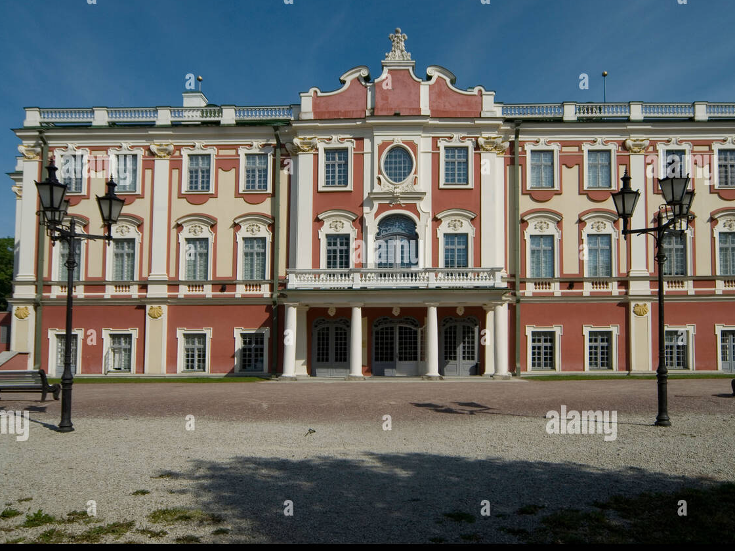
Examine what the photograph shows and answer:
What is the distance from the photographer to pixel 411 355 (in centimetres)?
2661

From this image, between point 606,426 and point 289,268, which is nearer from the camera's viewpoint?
point 606,426

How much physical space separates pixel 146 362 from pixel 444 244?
15.9 metres

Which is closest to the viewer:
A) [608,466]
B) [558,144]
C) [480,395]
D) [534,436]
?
[608,466]

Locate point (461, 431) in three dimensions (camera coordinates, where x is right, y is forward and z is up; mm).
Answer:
(1946, 11367, -3230)

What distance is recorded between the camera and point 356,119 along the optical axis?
27.4 meters

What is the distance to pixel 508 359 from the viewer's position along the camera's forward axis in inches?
1066

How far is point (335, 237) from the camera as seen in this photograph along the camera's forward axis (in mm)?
27731

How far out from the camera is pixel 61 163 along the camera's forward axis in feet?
97.5

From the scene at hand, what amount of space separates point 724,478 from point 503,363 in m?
17.7

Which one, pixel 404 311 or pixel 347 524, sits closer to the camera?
pixel 347 524

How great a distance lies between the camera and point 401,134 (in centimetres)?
2737

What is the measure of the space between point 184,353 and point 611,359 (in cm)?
2113

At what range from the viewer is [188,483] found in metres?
7.48

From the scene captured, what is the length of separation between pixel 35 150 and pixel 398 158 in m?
18.8

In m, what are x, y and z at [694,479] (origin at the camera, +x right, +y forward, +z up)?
(4.45, 7.36, -2.77)

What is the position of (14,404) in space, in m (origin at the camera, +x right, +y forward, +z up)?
(-9.75, 15.71, -3.57)

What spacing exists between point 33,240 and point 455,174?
21848 mm

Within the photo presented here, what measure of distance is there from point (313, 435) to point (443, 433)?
2.62m

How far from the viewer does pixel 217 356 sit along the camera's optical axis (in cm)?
2788

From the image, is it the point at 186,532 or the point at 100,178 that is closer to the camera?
the point at 186,532

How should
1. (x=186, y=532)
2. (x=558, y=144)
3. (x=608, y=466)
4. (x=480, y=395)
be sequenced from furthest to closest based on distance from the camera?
1. (x=558, y=144)
2. (x=480, y=395)
3. (x=608, y=466)
4. (x=186, y=532)

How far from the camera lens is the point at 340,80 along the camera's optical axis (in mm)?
28276
